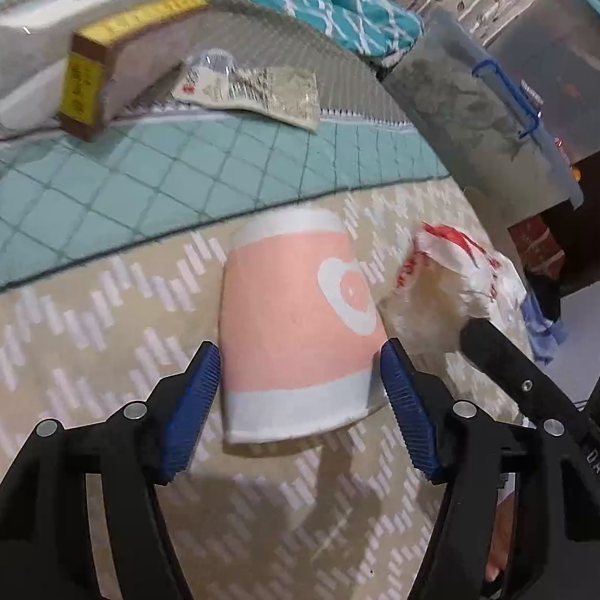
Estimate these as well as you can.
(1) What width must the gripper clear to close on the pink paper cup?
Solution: roughly 6.4 centimeters
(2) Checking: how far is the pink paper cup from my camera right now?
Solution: roughly 10.7 centimeters
